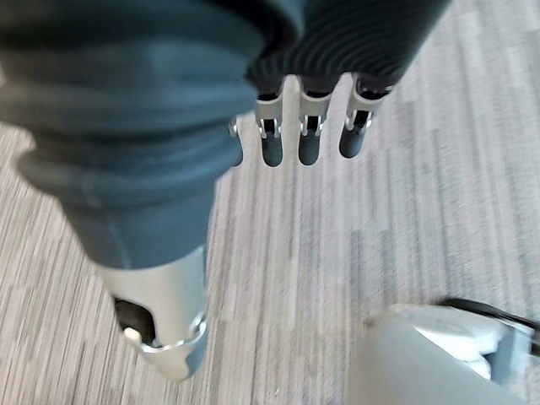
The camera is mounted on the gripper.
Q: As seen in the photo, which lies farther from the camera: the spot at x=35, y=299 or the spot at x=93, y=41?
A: spot at x=35, y=299
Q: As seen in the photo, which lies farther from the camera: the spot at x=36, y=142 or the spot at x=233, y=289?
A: spot at x=233, y=289
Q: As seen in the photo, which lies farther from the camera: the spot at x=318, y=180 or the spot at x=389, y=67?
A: spot at x=318, y=180
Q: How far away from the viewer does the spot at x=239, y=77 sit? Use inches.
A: 2.3
